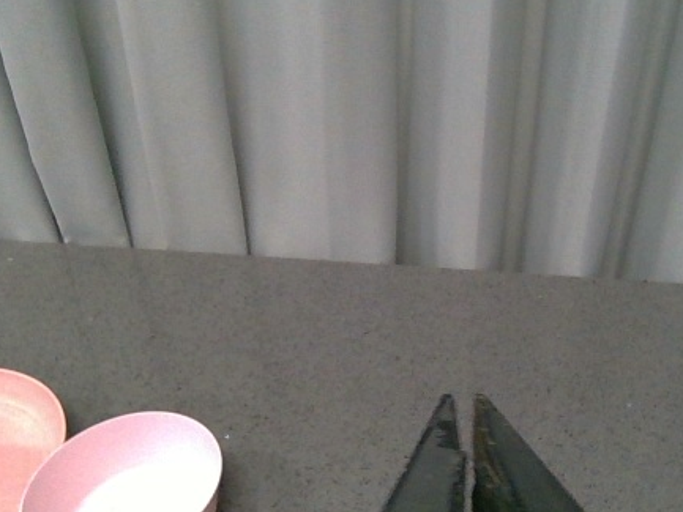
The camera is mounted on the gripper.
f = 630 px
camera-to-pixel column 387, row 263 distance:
731mm.
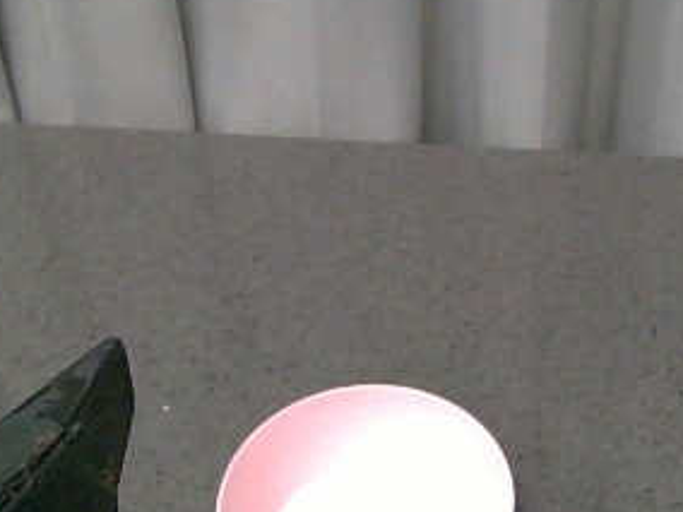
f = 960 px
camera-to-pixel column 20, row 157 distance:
739mm.
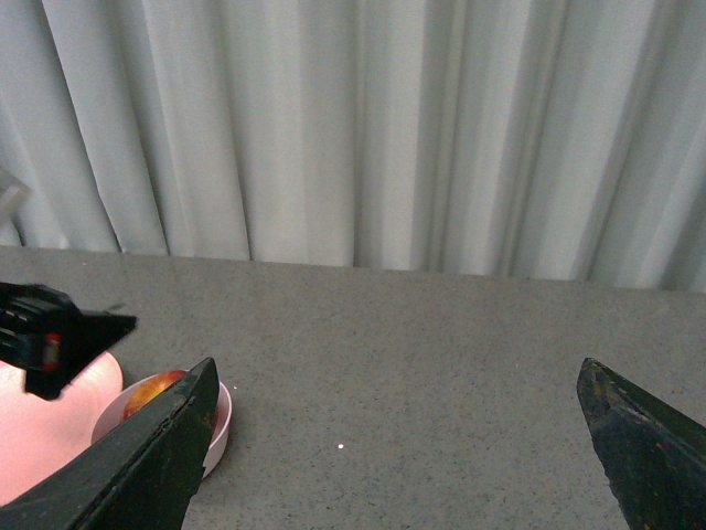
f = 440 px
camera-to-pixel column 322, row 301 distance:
645mm.
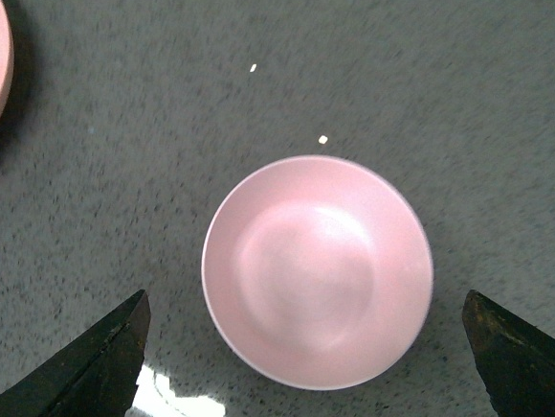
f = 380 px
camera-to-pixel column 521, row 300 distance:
245mm.
